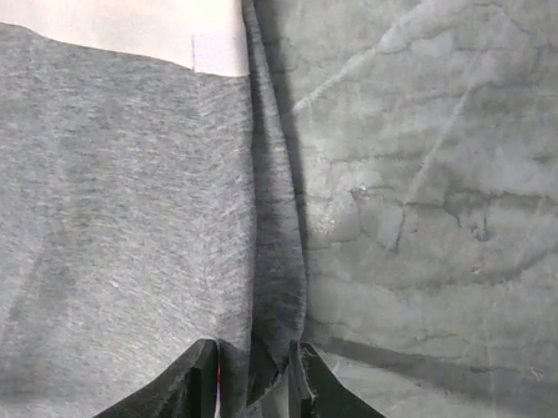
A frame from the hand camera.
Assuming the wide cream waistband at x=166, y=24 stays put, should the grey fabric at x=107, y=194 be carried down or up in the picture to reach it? up
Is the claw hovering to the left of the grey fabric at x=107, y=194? no
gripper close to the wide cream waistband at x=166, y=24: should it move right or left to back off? right
